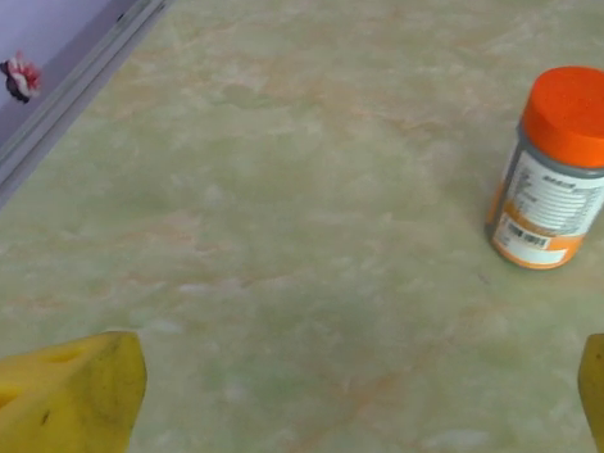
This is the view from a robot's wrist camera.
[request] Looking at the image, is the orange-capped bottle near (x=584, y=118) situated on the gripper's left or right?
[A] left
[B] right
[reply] [B]
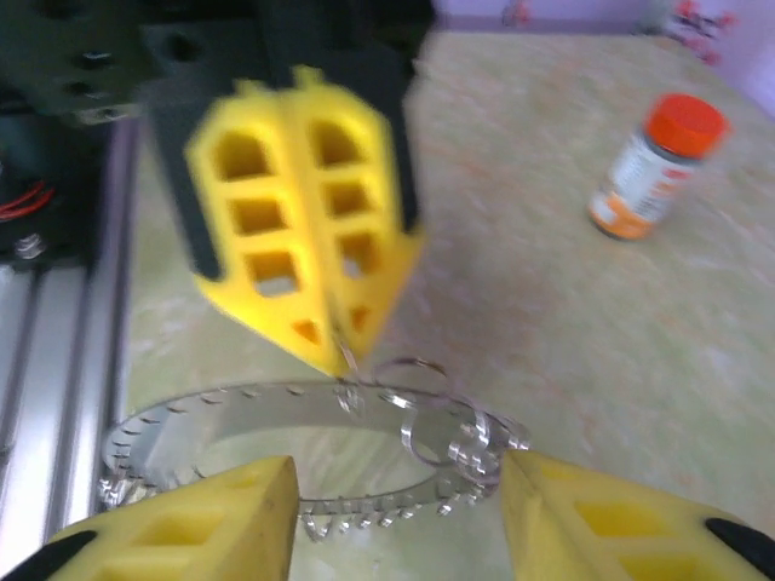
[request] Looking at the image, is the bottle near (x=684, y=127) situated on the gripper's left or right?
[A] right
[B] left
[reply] [A]
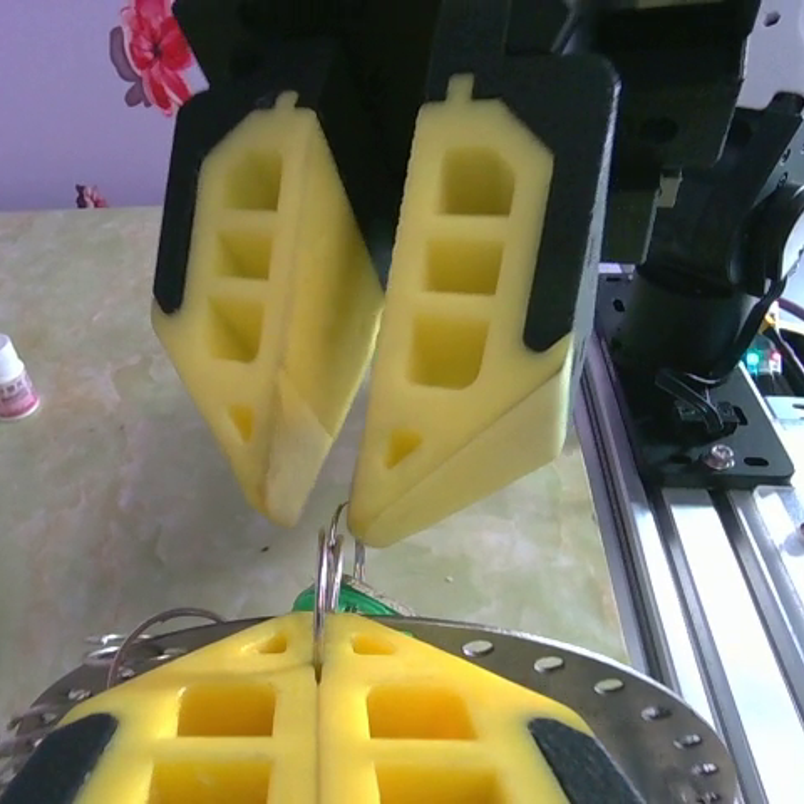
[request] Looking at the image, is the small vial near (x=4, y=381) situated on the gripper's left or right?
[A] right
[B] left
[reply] [B]
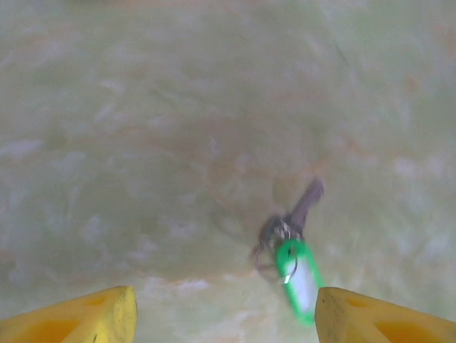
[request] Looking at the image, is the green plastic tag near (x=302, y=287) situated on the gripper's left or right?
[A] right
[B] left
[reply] [A]
